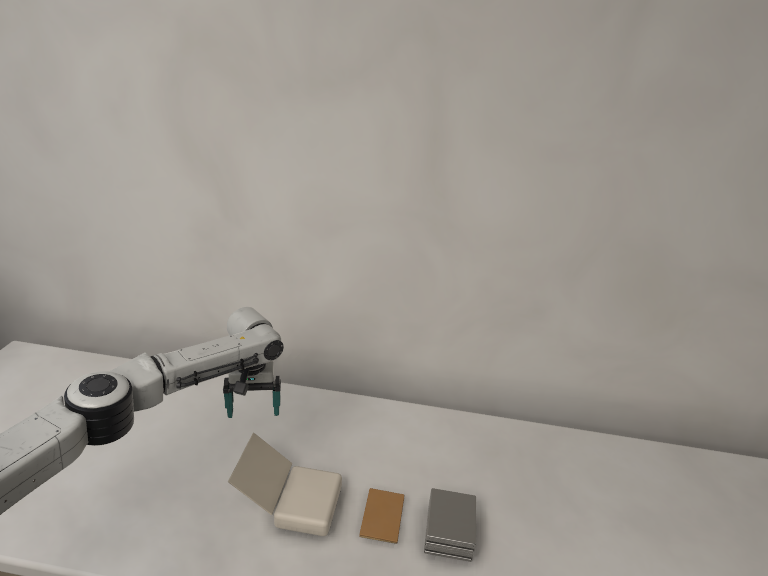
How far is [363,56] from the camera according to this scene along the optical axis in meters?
1.40

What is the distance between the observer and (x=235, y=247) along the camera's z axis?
1.71 metres

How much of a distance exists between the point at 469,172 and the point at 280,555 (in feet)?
3.43

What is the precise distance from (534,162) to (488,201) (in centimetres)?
15.6

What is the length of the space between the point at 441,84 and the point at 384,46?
0.17m

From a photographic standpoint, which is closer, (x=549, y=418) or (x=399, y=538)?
(x=399, y=538)

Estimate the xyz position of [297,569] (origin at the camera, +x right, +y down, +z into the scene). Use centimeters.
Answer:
(-18.8, 61.2, 121.5)

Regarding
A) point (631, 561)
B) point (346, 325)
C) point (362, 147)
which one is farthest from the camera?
point (346, 325)

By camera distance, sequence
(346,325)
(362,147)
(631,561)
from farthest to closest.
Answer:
1. (346,325)
2. (362,147)
3. (631,561)

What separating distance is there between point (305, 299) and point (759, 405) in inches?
56.03

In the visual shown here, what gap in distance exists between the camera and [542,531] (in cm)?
134.8

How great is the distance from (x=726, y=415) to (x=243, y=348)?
1.50 m

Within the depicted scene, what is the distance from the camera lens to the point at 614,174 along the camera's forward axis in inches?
56.78

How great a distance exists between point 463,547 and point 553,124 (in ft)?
3.39

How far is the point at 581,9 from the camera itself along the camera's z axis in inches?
50.50

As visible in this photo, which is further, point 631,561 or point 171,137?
point 171,137

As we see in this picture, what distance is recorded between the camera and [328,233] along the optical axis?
5.391 ft

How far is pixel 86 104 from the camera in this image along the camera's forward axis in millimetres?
1570

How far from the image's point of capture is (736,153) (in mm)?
1375

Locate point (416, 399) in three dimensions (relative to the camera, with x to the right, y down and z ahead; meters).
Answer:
(0.109, 0.375, 1.881)

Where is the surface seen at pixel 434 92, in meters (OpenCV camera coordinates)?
(0.128, -0.495, 1.415)

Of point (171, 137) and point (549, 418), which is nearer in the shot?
point (171, 137)

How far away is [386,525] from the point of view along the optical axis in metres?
1.32
